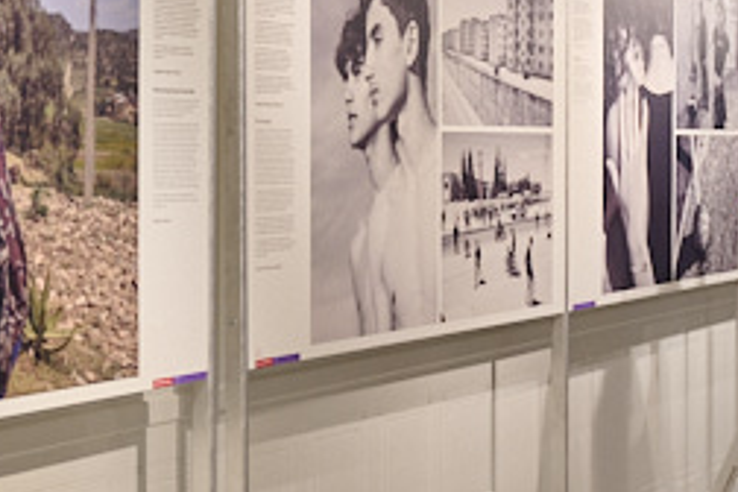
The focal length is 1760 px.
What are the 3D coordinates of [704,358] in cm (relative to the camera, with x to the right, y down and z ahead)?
(153, 51, 806)

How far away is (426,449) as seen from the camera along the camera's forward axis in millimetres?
5827

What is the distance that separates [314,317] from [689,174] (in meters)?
2.73

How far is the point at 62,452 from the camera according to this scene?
4.30m

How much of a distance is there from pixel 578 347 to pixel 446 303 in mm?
1464

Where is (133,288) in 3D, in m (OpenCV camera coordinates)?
(-0.56, 0.10, 4.21)

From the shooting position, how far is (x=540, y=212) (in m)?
6.03

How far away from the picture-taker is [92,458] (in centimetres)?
439

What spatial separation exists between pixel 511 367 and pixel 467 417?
366 mm

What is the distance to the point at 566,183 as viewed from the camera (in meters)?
6.19

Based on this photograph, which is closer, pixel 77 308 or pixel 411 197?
pixel 77 308

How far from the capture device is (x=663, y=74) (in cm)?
689

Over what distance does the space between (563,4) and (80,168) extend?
2.49 metres

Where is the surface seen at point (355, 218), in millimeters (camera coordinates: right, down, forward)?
(-37, -80, 5057)

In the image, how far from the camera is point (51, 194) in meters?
3.99

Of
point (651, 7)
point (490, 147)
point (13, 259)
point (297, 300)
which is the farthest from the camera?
point (651, 7)

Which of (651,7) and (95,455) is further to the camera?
(651,7)

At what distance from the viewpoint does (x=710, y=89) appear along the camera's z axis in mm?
7321

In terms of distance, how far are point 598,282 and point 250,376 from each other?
184 cm

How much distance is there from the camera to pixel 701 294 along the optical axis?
8.03 m

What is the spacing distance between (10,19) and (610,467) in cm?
391

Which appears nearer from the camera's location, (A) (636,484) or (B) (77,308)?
(B) (77,308)

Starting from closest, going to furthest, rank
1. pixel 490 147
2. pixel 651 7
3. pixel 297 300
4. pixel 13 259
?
pixel 13 259 < pixel 297 300 < pixel 490 147 < pixel 651 7
